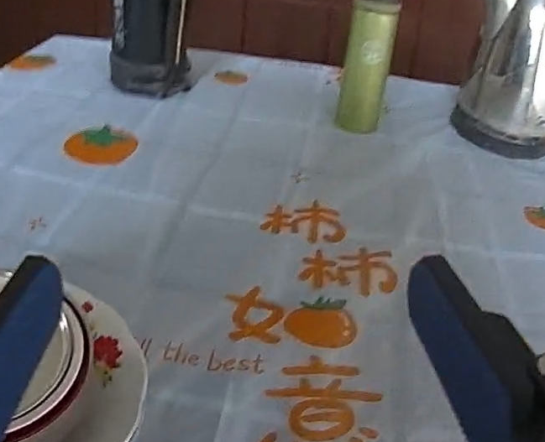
what depth is the surface at 505,110 at
(1) 37.5 cm
(2) 63.2 cm
Answer: 2
i need the depth for the surface at 26,212
(1) 46.2 cm
(2) 23.3 cm
(3) 91.7 cm
Answer: 1
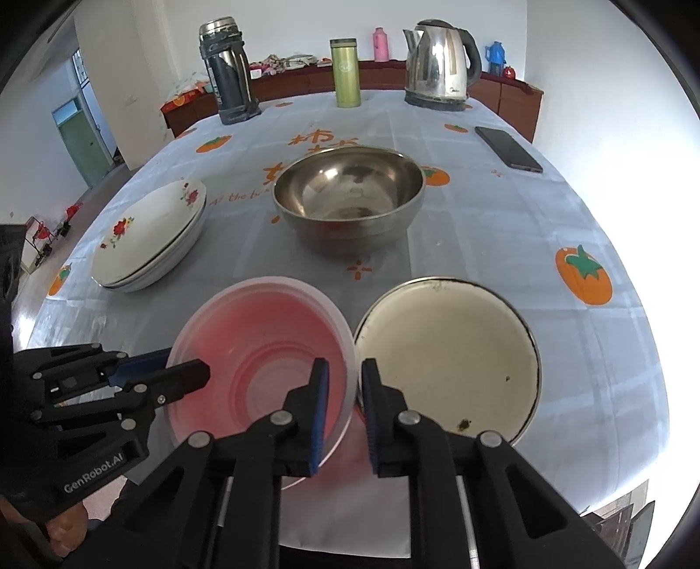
what depth is the surface at 461,381 at
(1) 10.2 cm
(2) 15.8 cm
Answer: 2
i need the depth for the surface at 185,411
(1) 6.2 cm
(2) 12.9 cm
Answer: 2
